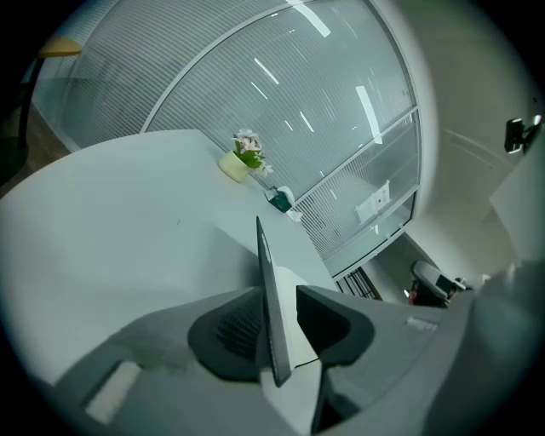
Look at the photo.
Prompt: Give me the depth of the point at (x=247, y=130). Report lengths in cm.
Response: 43.8 cm

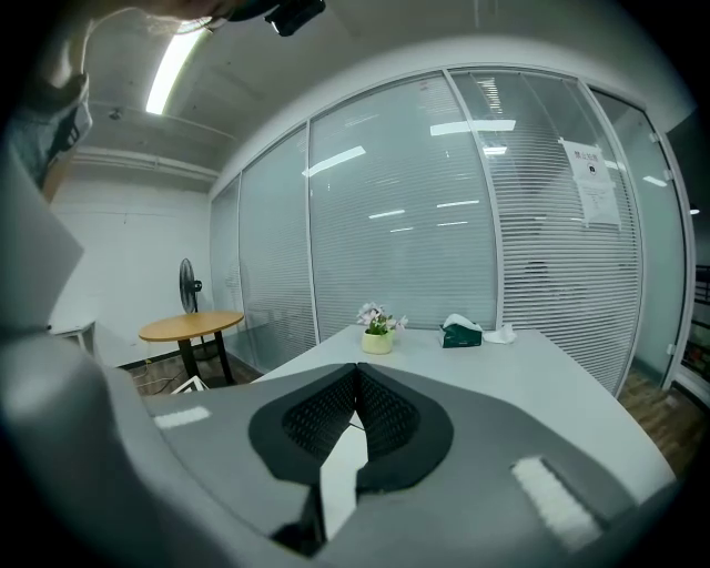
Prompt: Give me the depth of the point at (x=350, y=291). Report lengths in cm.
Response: 101.0 cm

